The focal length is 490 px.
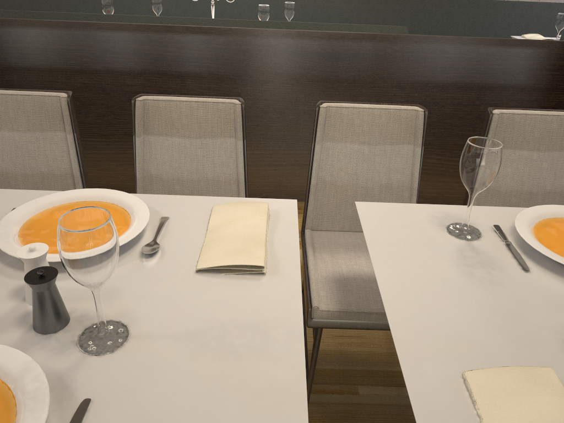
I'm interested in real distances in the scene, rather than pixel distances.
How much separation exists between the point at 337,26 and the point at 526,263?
1887 mm

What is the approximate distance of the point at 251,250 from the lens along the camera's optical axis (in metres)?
1.03

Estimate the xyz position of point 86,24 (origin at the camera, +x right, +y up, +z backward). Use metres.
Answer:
(-0.99, 0.84, -2.47)

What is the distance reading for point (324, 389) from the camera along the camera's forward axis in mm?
1682

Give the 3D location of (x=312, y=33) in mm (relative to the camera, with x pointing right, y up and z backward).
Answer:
(156, 801, -2488)

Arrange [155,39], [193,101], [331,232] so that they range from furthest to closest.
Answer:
[155,39] → [331,232] → [193,101]

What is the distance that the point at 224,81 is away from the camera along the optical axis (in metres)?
2.60

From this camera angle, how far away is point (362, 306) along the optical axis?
1346 mm

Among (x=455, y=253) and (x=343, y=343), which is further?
(x=343, y=343)

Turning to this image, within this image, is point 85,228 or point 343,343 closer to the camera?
point 85,228

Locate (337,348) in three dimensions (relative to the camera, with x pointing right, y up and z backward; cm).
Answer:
(21, -60, -186)

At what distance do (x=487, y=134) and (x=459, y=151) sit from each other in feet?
3.96

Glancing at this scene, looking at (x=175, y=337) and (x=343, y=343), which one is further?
(x=343, y=343)

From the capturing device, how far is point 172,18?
8.56 feet

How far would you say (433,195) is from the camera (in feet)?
9.51

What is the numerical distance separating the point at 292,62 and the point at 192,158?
114cm

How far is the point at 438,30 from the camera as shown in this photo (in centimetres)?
456

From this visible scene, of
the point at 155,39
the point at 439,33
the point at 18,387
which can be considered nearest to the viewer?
the point at 18,387

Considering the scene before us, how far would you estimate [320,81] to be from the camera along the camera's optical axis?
8.52ft

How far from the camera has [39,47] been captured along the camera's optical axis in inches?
99.4

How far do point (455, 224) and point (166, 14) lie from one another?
4019 millimetres

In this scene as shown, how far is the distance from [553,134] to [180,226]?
1.25m

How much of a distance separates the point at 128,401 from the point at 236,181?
3.38 ft
